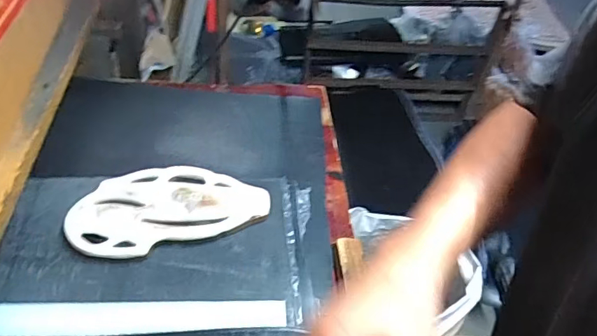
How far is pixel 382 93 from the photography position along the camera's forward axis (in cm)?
204.7

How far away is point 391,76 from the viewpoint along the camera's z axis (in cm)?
209.4

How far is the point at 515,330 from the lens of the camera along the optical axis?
11.91 inches

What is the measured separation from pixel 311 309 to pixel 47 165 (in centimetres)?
40.0

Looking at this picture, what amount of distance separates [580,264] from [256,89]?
25.23 inches

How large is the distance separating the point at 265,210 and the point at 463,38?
188.5cm

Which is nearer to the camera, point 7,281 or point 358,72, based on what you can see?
point 7,281

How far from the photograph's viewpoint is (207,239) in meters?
0.580

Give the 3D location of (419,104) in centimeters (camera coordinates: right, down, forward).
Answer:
(54.9, -28.9, 212.0)

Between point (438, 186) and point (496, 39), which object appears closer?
point (438, 186)

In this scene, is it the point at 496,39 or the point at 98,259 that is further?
the point at 496,39

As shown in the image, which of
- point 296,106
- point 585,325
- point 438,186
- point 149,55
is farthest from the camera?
point 149,55

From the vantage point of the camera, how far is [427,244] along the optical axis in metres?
0.319

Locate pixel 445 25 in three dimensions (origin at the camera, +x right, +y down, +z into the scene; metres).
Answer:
(0.690, -0.666, 2.193)

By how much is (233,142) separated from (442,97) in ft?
5.390

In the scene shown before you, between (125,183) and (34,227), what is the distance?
0.383ft

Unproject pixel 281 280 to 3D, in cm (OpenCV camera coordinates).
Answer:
(-2.0, 13.5, 55.9)

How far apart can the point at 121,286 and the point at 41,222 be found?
145 millimetres

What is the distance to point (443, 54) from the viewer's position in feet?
6.614

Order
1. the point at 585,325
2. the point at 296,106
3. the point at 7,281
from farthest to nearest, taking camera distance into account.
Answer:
the point at 296,106
the point at 7,281
the point at 585,325

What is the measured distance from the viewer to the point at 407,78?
2.095m

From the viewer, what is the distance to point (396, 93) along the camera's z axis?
6.848 ft

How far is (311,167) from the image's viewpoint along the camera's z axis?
2.300ft
